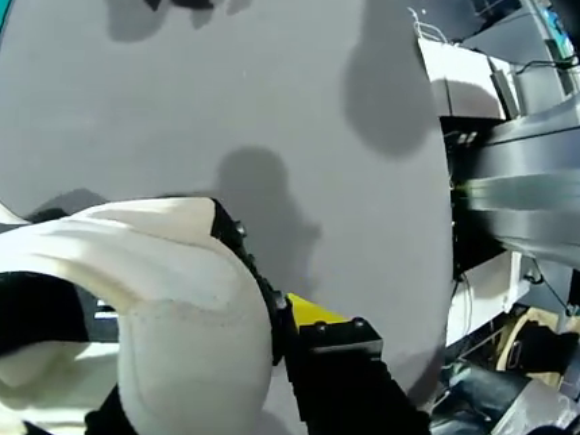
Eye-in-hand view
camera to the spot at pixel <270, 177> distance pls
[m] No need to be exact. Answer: 0.29
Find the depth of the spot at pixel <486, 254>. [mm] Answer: 679
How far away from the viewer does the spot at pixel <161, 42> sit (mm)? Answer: 246
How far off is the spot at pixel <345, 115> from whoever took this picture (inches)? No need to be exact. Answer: 12
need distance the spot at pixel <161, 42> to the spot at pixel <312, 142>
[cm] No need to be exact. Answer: 20
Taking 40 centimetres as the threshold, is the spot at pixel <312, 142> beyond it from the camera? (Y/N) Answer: N.
